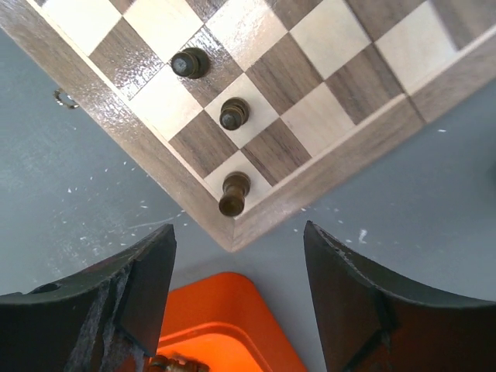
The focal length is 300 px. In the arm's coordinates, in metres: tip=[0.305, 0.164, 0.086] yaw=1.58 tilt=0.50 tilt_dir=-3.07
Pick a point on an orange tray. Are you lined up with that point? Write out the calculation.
Orange tray: at (219, 325)
Where the gripper would land: (241, 217)
Gap right in the image: about -0.015 m
Gap up in the image: about -0.084 m
Image right, in the arm's axes = (cos(yaw), sin(yaw)) = (cos(1.58), sin(1.58)) = (-0.009, 1.000)
Image up, in the arm's axes = (-sin(yaw), cos(yaw)) = (-1.000, -0.009)
Move = gap right * image right + gap up * image up = -0.015 * (-0.009, 1.000) + (-0.084) * (-1.000, -0.009) = (0.084, -0.014) m
New position = tip + move = (0.305, 0.164) + (0.084, -0.014) = (0.389, 0.150) m
Distance to move = sqrt(0.084^2 + (-0.014)^2) = 0.085 m
Lined up (within 0.02 m)? 0.085 >= 0.02, so no
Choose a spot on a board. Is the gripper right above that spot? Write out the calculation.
Board: at (339, 79)
Where the gripper would land: (241, 217)
Gap right in the image: about 0.051 m
Gap up in the image: about 0.069 m
Image right, in the arm's axes = (cos(yaw), sin(yaw)) = (cos(1.58), sin(1.58)) = (-0.009, 1.000)
Image up, in the arm's axes = (-sin(yaw), cos(yaw)) = (-1.000, -0.009)
Move = gap right * image right + gap up * image up = 0.051 * (-0.009, 1.000) + 0.069 * (-1.000, -0.009) = (-0.069, 0.050) m
New position = tip + move = (0.305, 0.164) + (-0.069, 0.050) = (0.236, 0.214) m
Distance to move = sqrt((-0.069)^2 + 0.050^2) = 0.085 m
Lined up (within 0.02 m)? 0.085 >= 0.02, so no
